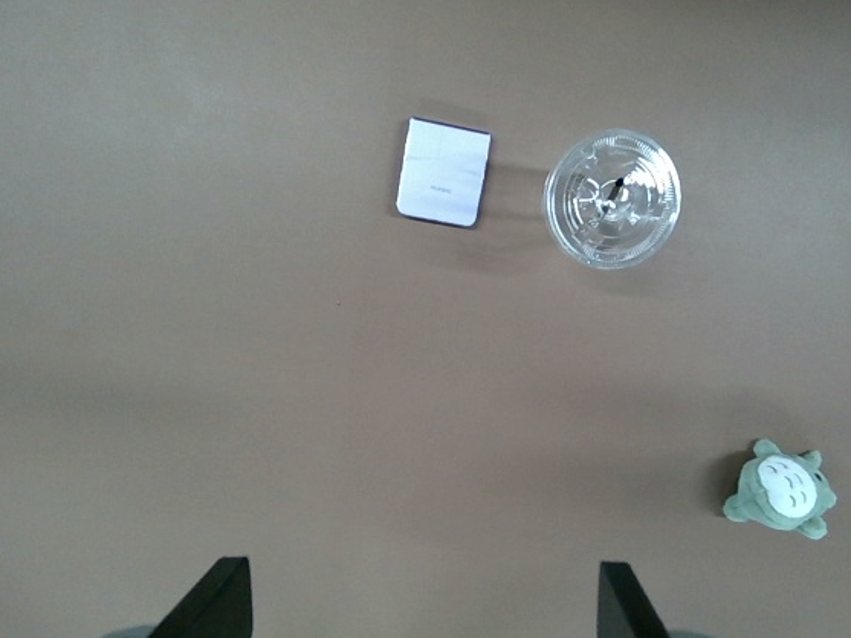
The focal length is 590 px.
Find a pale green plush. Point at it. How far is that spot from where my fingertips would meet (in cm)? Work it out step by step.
Where the fingertips would meet: at (430, 576), depth ≈ 16.4 cm
Pale green plush: at (787, 495), depth ≈ 57.7 cm
Forward = object depth - fingertip depth = 57.7 - 16.4 = 41.3 cm
Right of the fingertips ≈ 32.3 cm
Down from the fingertips ≈ 7.2 cm
Straight-line distance = √(forward² + right² + down²) = √(41.3² + 32.3² + 7.2²) = 52.9 cm
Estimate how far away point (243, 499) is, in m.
0.62
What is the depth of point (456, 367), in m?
0.60
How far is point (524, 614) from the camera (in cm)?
66.5
